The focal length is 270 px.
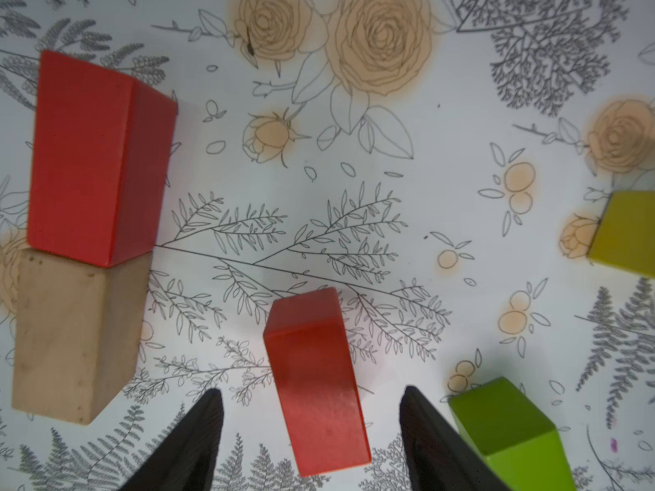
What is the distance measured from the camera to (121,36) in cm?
9.9

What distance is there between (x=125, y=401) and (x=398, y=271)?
5.63 inches

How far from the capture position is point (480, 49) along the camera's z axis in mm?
110

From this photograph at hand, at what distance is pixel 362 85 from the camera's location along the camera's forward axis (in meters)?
0.109

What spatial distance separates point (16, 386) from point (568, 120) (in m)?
0.231

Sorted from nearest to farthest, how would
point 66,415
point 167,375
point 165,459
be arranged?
point 165,459 < point 66,415 < point 167,375

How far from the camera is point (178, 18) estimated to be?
0.099 m

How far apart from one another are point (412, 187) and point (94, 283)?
0.123 meters

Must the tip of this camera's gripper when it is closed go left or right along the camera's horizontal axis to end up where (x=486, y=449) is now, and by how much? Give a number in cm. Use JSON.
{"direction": "right", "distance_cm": 7.0}

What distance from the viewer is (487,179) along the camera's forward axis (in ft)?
0.394

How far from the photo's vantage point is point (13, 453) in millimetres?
129

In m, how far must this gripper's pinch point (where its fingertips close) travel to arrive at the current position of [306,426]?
0.018

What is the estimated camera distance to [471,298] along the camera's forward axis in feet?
0.427

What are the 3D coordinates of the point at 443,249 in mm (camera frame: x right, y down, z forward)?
(50, 2, 125)

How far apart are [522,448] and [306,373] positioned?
8.8cm

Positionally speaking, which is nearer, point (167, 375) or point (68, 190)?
point (68, 190)

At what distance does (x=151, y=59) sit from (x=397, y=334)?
149 mm

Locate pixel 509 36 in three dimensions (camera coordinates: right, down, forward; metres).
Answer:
(0.069, -0.075, 0.110)

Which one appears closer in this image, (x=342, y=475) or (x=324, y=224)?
(x=324, y=224)

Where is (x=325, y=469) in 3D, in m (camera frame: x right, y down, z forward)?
(-0.001, 0.083, 0.110)

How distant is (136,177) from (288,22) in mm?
77

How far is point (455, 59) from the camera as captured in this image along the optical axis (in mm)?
110

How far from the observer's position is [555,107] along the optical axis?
11.7cm

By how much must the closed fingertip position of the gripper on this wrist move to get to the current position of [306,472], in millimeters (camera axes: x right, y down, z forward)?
(-1, 35, 15)

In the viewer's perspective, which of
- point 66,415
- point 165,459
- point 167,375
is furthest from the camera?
point 167,375

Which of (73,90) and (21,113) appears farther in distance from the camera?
(21,113)

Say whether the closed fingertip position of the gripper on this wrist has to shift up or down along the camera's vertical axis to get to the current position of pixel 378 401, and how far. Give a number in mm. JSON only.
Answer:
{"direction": "down", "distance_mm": 22}
